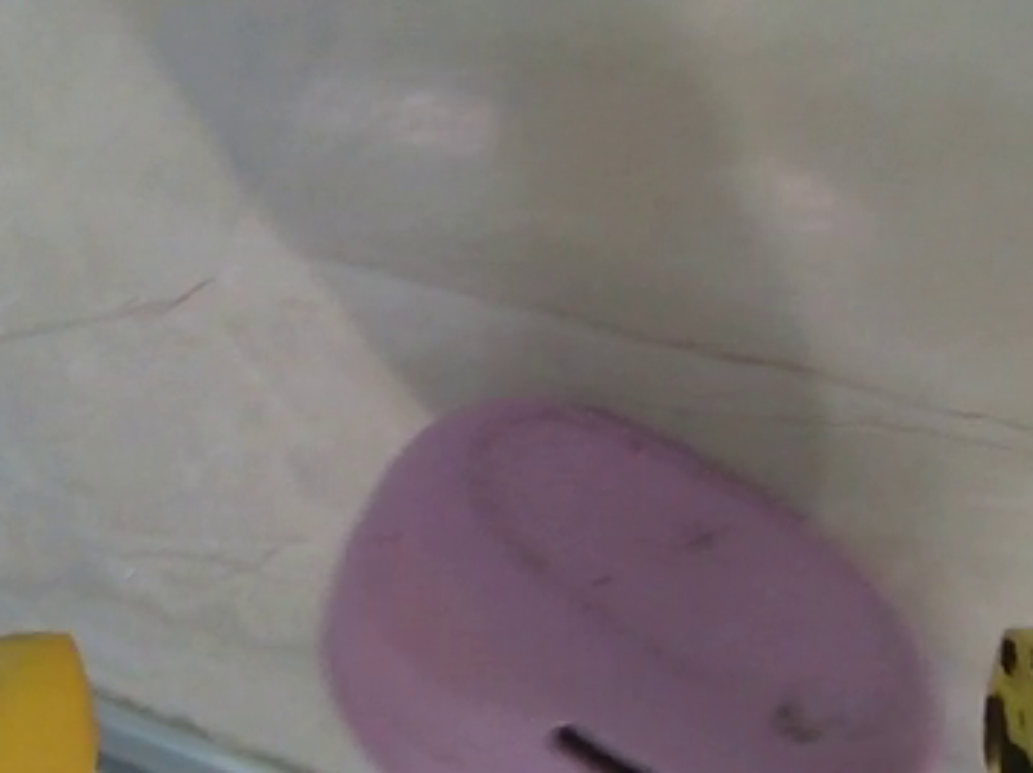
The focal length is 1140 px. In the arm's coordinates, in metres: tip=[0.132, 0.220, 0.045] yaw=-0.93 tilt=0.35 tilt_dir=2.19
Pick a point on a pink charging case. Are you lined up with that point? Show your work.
Pink charging case: pixel (610, 664)
Where the gripper would land: (604, 542)
Gap right in the picture ≈ 0.003 m
Gap up in the picture ≈ -0.006 m
Picture right, in the arm's axes = (cos(yaw), sin(yaw)) = (cos(-0.93), sin(-0.93)) = (0.598, -0.802)
Picture up, in the arm's axes = (-sin(yaw), cos(yaw)) = (0.802, 0.598)
Move = gap right × picture right + gap up × picture up = 0.003 × (0.598, -0.802) + (-0.006) × (0.802, 0.598) = (-0.003, -0.006) m
New position = tip + move = (0.132, 0.220) + (-0.003, -0.006) = (0.129, 0.214) m
Length of the move = √((-0.003)² + (-0.006)²) = 0.007 m
Lined up (within 0.02 m)? 0.007 < 0.02, so yes
